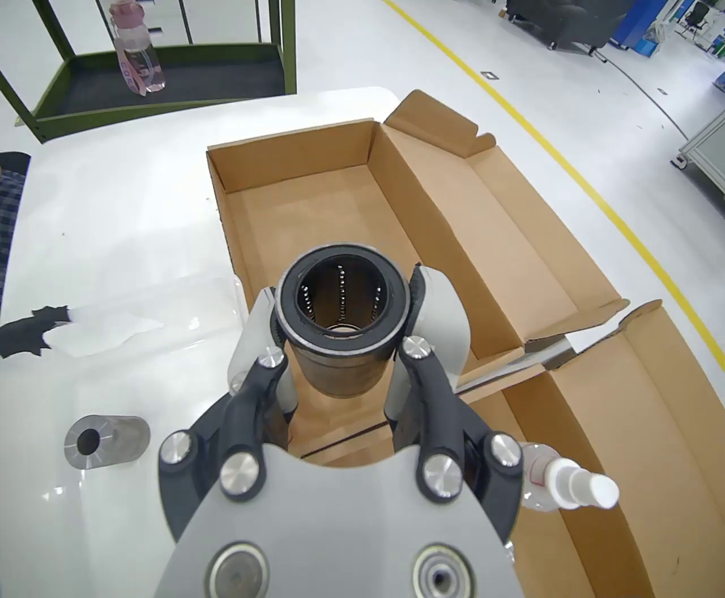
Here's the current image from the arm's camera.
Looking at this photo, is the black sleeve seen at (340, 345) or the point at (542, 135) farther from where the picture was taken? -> The point at (542, 135) is the farther one.
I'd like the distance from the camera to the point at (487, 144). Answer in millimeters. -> About 447 mm.
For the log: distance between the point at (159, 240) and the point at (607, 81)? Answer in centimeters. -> Close to 376.8 cm.
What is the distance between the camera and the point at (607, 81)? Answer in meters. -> Approximately 2.247 m.
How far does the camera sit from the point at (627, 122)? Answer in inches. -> 76.1 in from the camera.
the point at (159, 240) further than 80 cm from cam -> No
